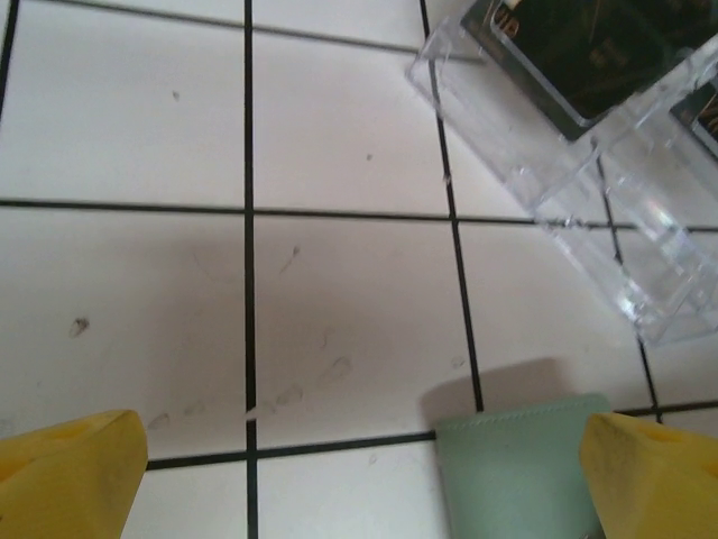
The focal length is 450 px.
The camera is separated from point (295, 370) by 18 centimeters.
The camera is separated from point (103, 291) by 17 centimeters.
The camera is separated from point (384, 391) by 19 centimeters.
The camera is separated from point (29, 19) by 19 centimeters.
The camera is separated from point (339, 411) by 18 centimeters.
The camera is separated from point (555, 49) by 21 centimeters.
